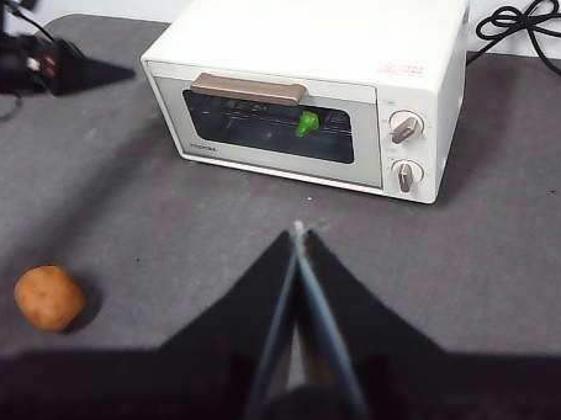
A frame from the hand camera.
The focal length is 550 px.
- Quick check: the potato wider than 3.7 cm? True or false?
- true
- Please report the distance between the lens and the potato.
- 61.7 cm
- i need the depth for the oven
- 60.0 cm
